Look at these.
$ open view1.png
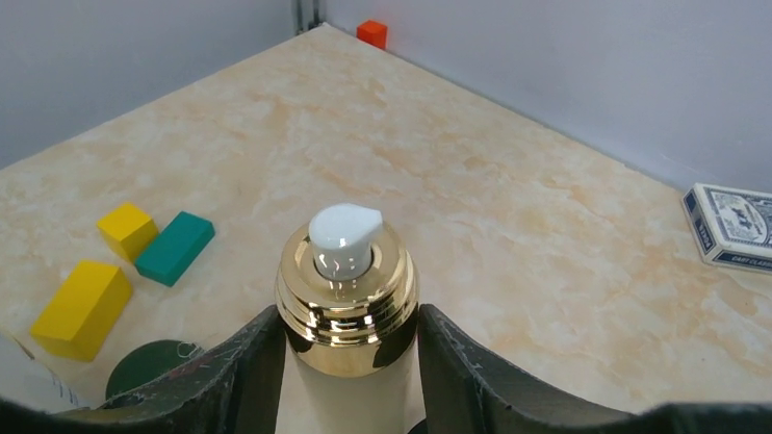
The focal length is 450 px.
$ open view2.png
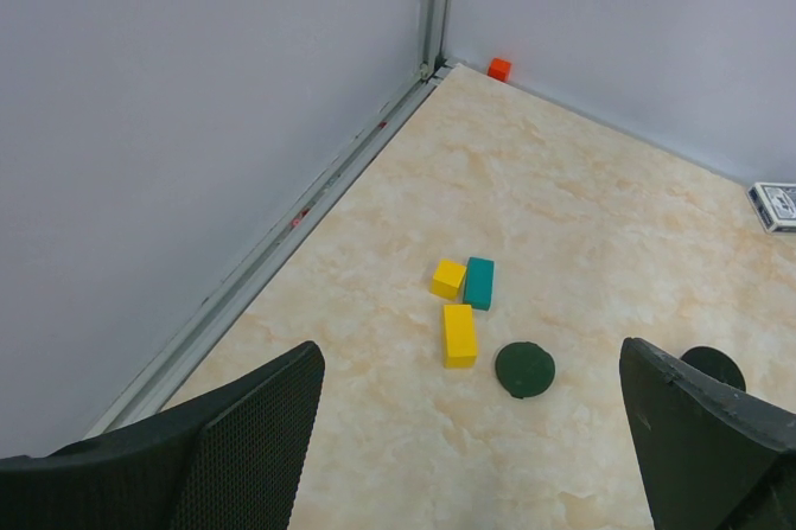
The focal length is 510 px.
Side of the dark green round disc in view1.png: left.
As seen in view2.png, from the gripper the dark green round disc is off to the right.
